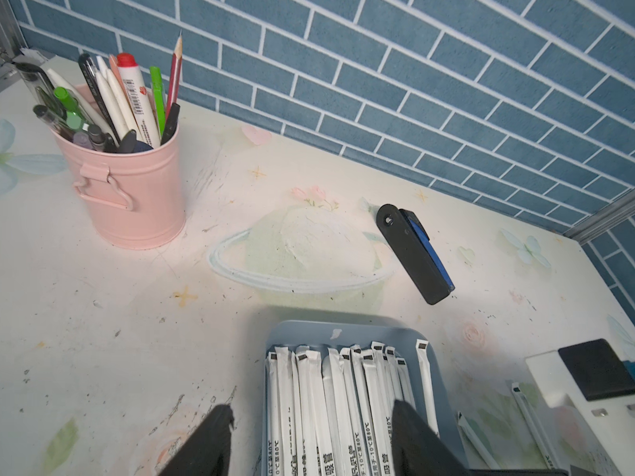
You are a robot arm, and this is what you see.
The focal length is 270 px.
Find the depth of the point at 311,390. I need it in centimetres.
I'd say 24.6cm.
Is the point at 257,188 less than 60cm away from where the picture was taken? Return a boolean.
True
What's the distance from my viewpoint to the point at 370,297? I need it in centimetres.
About 35.5cm from the camera.
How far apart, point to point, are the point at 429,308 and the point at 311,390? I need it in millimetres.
~218mm
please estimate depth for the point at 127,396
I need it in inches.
Depth: 8.2in.
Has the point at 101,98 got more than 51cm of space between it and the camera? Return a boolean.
False
